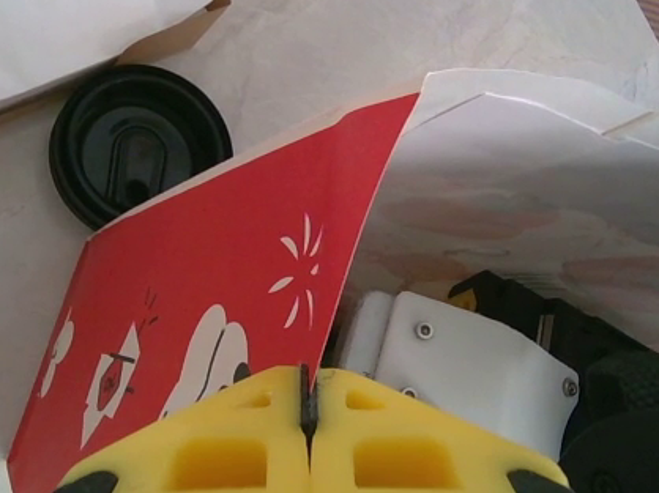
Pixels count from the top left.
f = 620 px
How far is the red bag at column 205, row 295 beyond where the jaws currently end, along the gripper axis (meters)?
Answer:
~0.048 meters.
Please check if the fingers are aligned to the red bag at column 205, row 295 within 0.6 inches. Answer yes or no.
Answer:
No.
